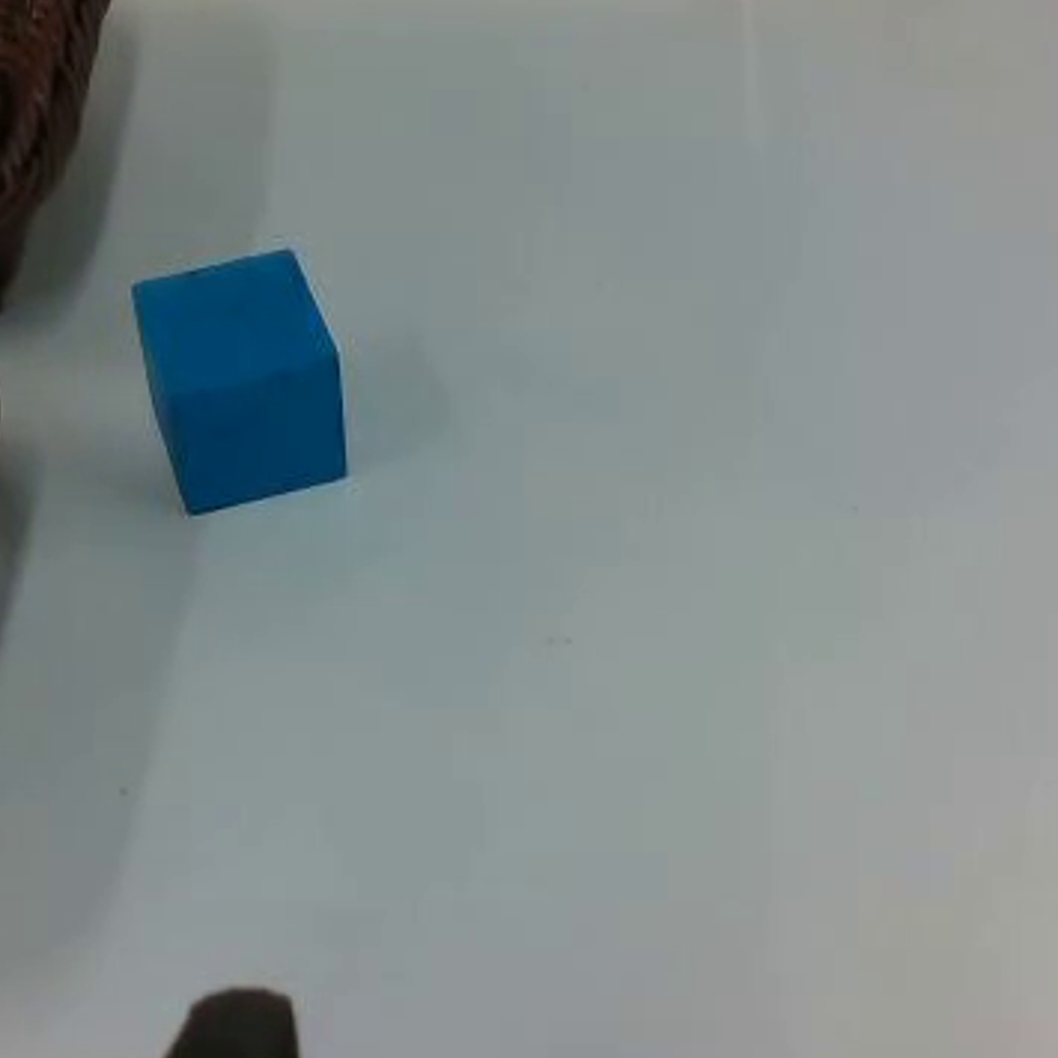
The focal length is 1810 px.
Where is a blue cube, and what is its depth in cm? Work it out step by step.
Position in the image: (239, 350)
Endpoints: (217, 266), (273, 492)
Span in pixels = sqrt((273 - 217)^2 + (492 - 266)^2) = 233 px
Real span ≈ 6.6 cm
Distance from the camera = focal length * real span / span in pixels = 1810 * 6.6 / 233 = 51.3 cm
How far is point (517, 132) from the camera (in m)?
0.635
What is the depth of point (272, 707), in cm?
47.9
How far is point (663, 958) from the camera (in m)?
0.427
